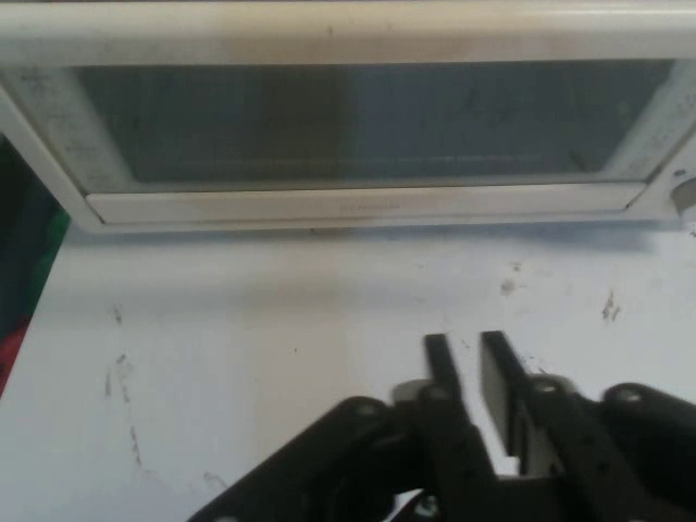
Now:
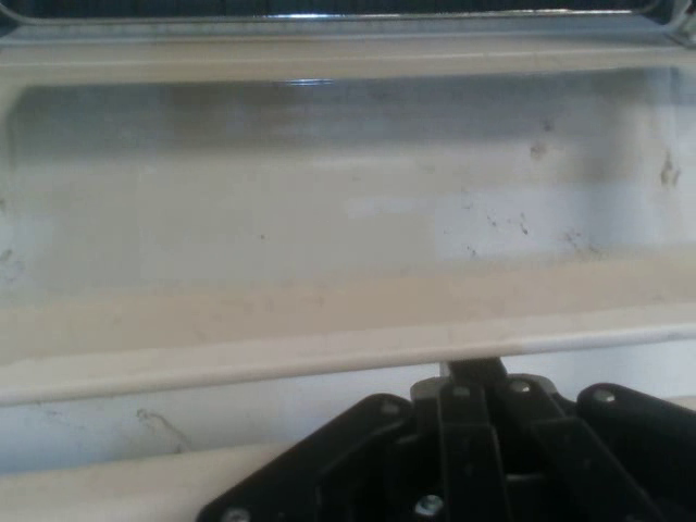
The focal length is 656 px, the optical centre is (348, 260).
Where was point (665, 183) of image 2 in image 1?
[605, 318]
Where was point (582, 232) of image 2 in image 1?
[534, 356]
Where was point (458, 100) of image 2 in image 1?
[449, 245]
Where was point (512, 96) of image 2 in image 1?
[491, 242]
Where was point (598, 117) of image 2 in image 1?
[558, 262]
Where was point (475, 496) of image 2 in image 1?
on the gripper
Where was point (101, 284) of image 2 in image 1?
[183, 382]
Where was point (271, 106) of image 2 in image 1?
[308, 247]
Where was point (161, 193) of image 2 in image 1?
[226, 314]
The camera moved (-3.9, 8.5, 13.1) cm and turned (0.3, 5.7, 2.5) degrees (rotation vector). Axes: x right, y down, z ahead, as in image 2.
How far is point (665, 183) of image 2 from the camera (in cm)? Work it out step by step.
Match in image 1: (605, 318)
Lens distortion: small
Without the rotation = (605, 318) rotated by (-0.3, -5.7, -2.5) degrees = (535, 310)
Shift in x = 535 - 665 = -130 px
Pixels from centre = 535 - 348 = 187 px
Depth = (focal length * move right - pixels from centre * move ahead) / shift = (656 * (-3.9) - 187 * 13.1) / (-130) = (-2558.4 - 2449.7) / (-130) = -5008.1 / (-130) = 38.5 cm
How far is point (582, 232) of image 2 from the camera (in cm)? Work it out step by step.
Match in image 1: (534, 356)
Lens distortion: small
Without the rotation = (534, 356) rotated by (-0.3, -5.7, -2.5) degrees = (469, 351)
Shift in y = 351 - 232 = 119 px
Pixels from centre = 351 - 260 = 91 px
Depth = (focal length * move down - pixels from centre * move ahead) / shift = (656 * 8.5 - 91 * 13.1) / 119 = (5576 - 1192.1) / 119 = 4383.9 / 119 = 36.8 cm
